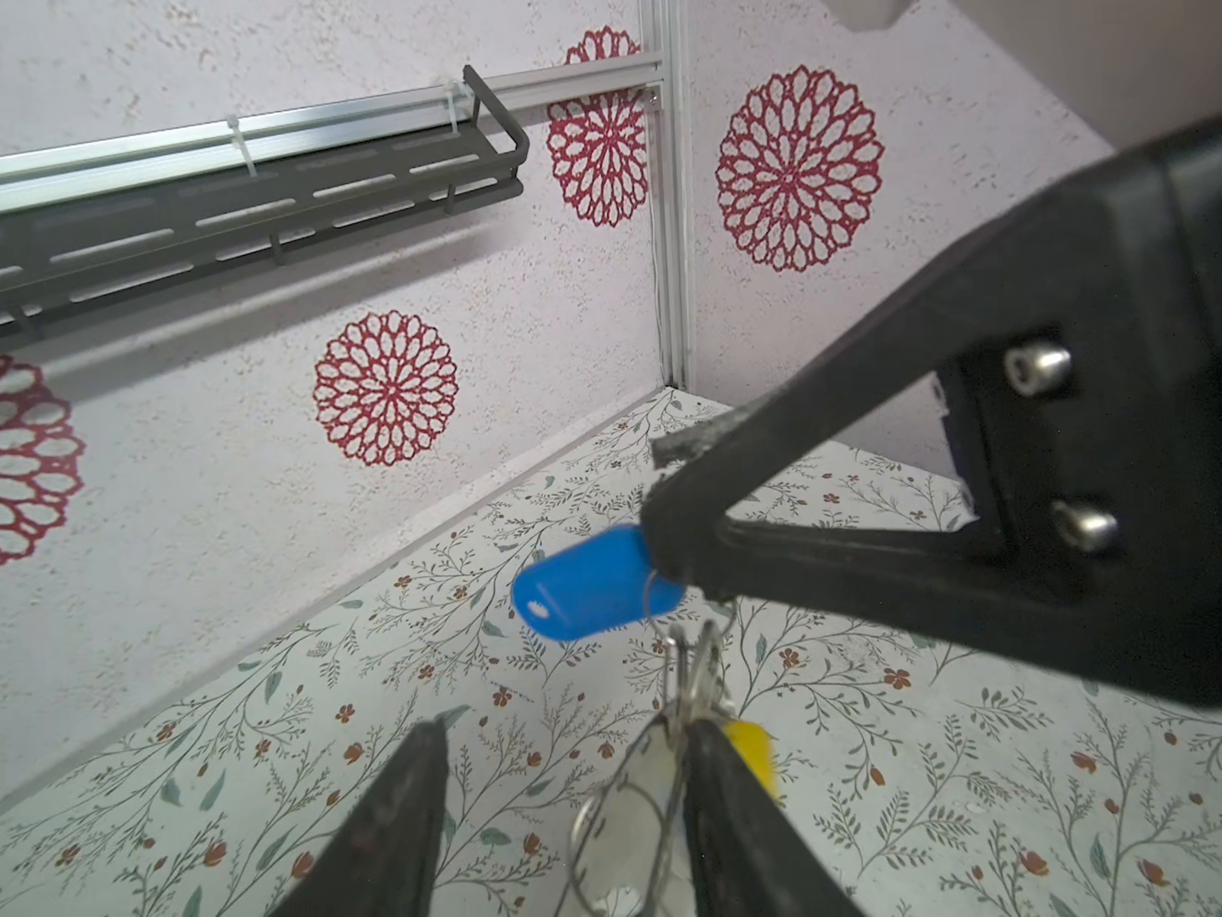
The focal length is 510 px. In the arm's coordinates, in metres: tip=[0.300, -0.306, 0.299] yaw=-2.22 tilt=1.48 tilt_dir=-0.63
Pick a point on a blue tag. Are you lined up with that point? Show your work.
Blue tag: pixel (587, 583)
Where the gripper would land if lowered straight down: below the image
Error right in the image ≈ 0.008 m
Error up in the image ≈ 0.030 m
Image right, in the arm's axes = (cos(yaw), sin(yaw)) = (cos(-2.22), sin(-2.22)) = (-0.605, -0.797)
Image up, in the arm's axes = (-sin(yaw), cos(yaw)) = (0.797, -0.605)
Move = error right × image right + error up × image up = 0.008 × (-0.605, -0.797) + 0.030 × (0.797, -0.605) = (0.019, -0.025) m
Target = tip + move = (0.300, -0.306) + (0.019, -0.025) = (0.319, -0.331) m
Distance to move = √(0.019² + (-0.025)²) = 0.031 m
Lined up (within 0.02 m)? 0.031 ≥ 0.02, so no
